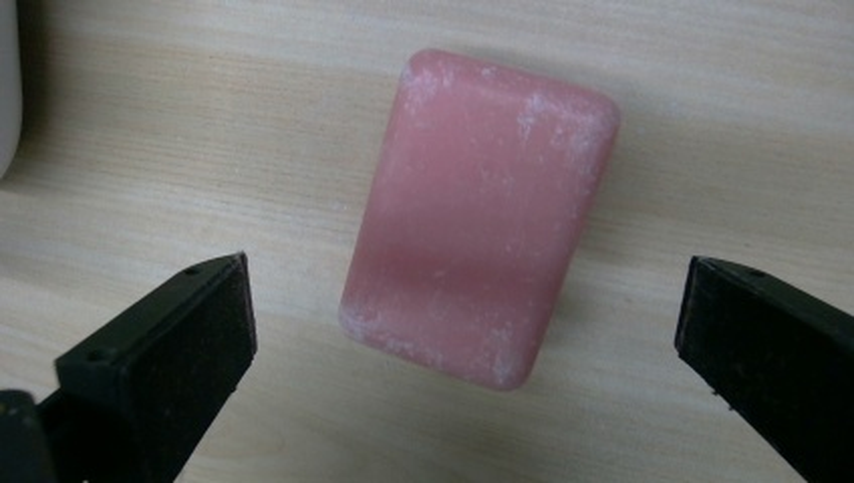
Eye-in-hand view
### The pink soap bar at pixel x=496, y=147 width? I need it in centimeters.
5.0 cm

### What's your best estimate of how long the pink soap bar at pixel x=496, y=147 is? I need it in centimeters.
7.5 cm

